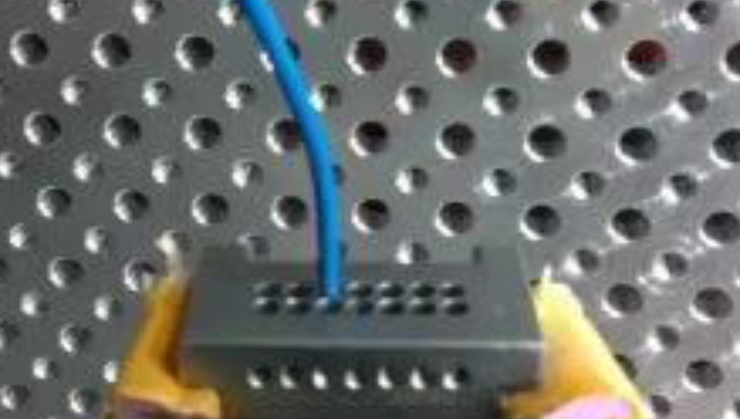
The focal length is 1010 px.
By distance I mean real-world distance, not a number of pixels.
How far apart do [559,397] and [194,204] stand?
15.1 centimetres

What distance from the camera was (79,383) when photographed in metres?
0.28

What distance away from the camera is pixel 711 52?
0.22m

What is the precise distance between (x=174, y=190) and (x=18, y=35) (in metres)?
0.05

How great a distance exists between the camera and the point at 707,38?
0.22m

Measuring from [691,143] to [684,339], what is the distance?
51 mm

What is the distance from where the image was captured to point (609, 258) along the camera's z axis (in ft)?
0.80

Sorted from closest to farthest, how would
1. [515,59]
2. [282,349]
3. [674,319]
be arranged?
[282,349]
[515,59]
[674,319]

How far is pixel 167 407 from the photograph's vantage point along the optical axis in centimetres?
11.5

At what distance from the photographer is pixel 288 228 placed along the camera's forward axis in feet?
0.82

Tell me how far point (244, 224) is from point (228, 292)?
0.425ft

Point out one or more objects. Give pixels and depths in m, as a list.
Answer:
- perforated worktop (721, 42): 0.217 m
- connector (363, 329): 0.115 m

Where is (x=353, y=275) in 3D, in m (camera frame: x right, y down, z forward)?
(-0.002, 0.008, 0.123)

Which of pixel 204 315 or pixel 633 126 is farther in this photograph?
pixel 633 126

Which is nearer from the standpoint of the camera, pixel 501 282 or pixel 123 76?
pixel 501 282

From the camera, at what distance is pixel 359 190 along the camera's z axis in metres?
0.24

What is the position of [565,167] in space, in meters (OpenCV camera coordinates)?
(0.045, -0.010, 0.233)

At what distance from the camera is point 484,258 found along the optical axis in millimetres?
127
